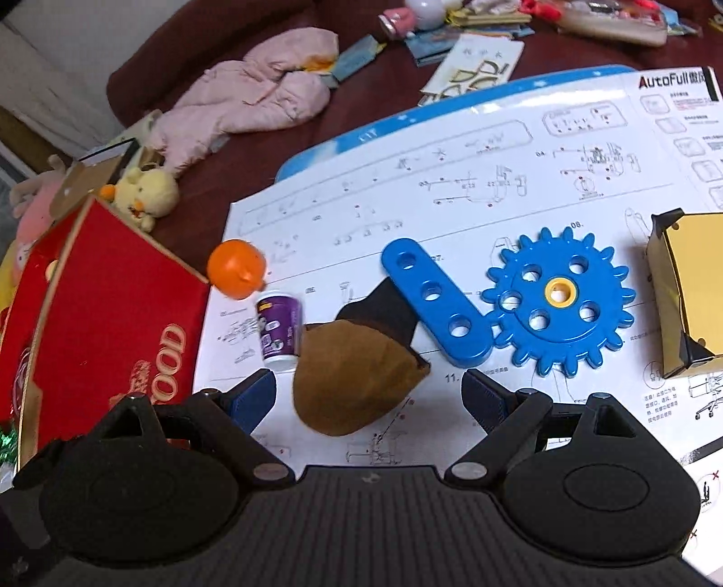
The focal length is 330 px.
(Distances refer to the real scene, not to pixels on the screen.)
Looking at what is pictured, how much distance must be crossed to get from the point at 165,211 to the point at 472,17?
2.471 ft

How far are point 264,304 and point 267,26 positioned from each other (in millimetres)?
918

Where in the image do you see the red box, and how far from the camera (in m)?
(104, 316), 0.260 m

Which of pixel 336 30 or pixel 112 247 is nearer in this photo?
pixel 112 247

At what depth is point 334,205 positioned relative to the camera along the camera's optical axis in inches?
15.39

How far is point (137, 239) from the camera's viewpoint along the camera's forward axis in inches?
12.12

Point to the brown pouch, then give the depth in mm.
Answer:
(353, 379), 251 mm

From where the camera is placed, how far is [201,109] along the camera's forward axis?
0.70 meters

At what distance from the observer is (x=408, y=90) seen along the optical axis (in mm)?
500

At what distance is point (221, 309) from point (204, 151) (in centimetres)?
50.4

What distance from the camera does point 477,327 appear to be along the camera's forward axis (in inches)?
9.29

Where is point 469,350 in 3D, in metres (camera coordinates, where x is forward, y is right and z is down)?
(0.230, 0.070, 0.040)

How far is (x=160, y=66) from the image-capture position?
31.23 inches

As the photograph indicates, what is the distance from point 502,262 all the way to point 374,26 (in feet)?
2.50

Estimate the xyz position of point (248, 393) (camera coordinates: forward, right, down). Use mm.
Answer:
(102, -40, 33)

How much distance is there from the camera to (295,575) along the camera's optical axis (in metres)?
0.03

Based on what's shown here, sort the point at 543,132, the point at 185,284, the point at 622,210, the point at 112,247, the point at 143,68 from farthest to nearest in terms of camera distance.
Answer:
the point at 143,68 → the point at 185,284 → the point at 543,132 → the point at 112,247 → the point at 622,210

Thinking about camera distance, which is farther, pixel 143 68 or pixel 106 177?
pixel 143 68

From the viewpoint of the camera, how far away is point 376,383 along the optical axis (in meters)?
0.24
